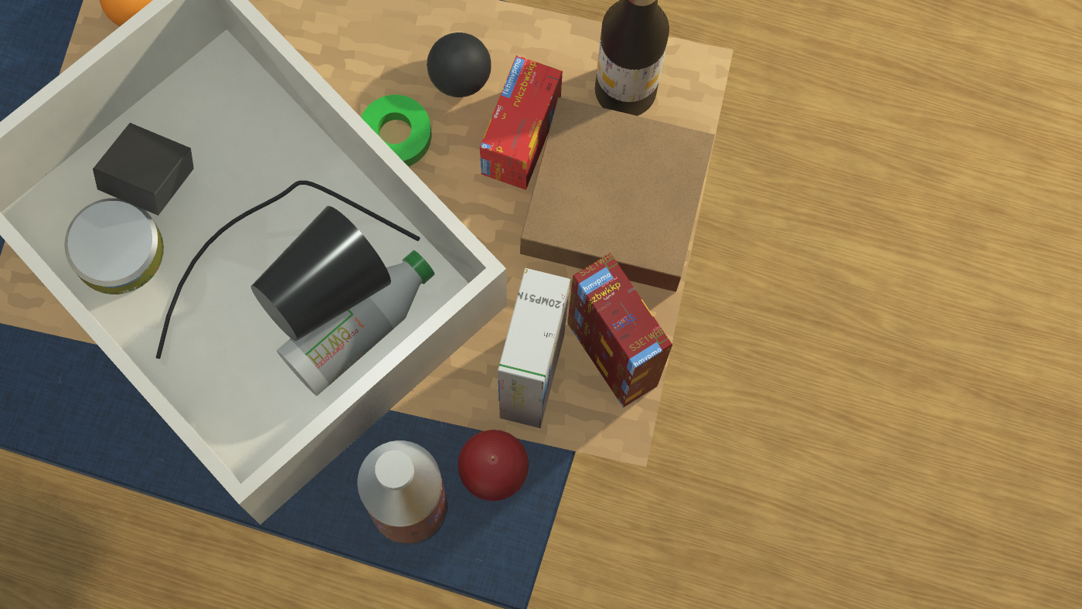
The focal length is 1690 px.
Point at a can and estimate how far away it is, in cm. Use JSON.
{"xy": [113, 246], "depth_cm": 153.7}
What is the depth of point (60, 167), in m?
1.594
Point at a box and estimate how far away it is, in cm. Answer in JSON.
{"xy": [617, 330], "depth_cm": 139.8}
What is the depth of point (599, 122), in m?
1.564
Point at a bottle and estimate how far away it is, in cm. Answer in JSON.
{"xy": [403, 491], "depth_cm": 134.6}
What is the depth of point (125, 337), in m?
1.551
